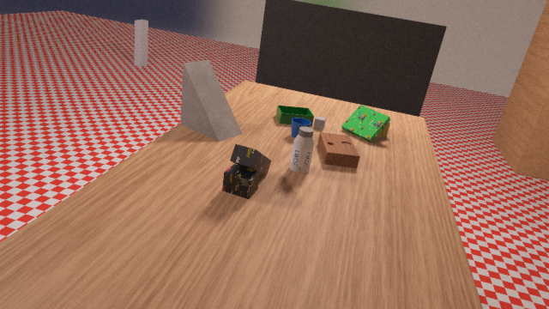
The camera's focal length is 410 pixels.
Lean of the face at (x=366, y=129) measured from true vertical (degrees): 48
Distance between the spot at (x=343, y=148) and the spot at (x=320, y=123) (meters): 0.191
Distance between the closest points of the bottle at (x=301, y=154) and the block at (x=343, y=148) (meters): 0.049
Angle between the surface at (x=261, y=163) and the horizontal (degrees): 90
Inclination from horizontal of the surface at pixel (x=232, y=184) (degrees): 90
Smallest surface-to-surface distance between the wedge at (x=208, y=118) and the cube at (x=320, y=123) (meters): 0.220
